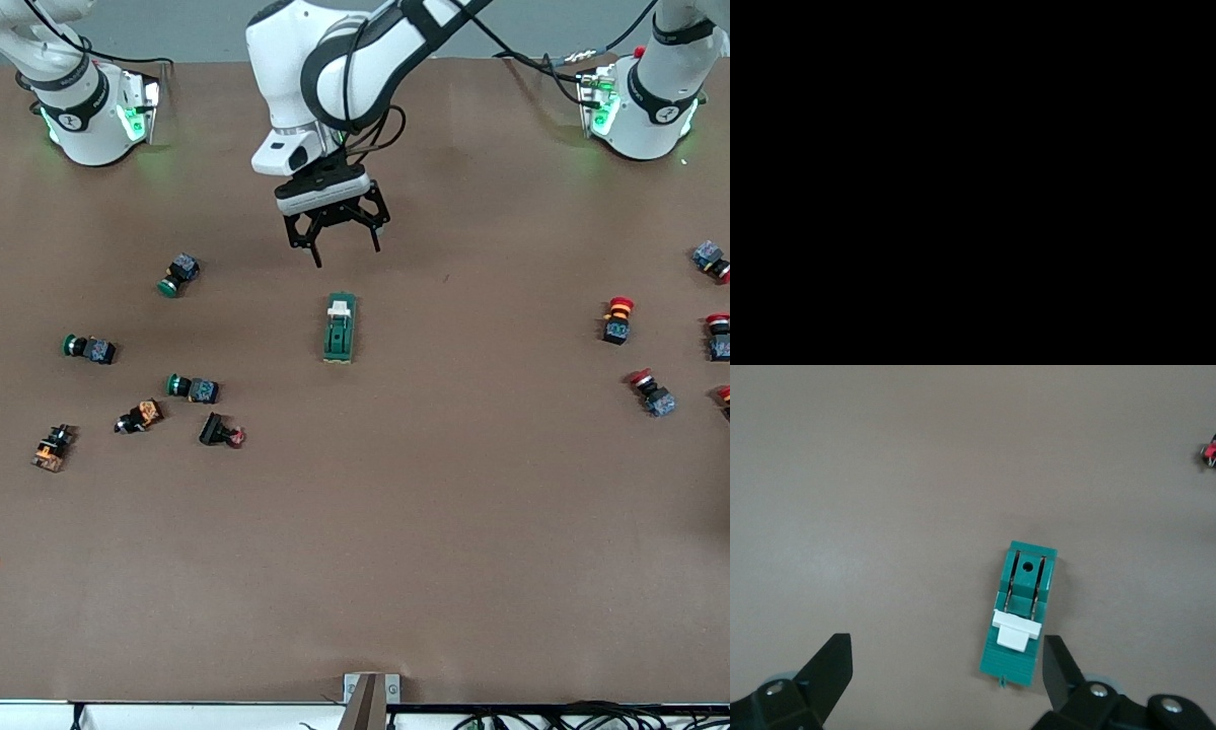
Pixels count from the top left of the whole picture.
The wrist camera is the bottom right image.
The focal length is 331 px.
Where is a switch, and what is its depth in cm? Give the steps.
Location: (1021, 615)
Edges: (1003, 685), (1031, 544)
Apparent span = √((1031 − 1003)² + (685 − 544)²) = 144 px
Physical span ≈ 12.1 cm
Distance from the camera = focal length × physical span ÷ apparent span = 331 × 12.1 ÷ 144 = 27.8 cm
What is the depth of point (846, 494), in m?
0.39
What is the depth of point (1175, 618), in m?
0.29
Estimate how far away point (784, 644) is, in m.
0.33
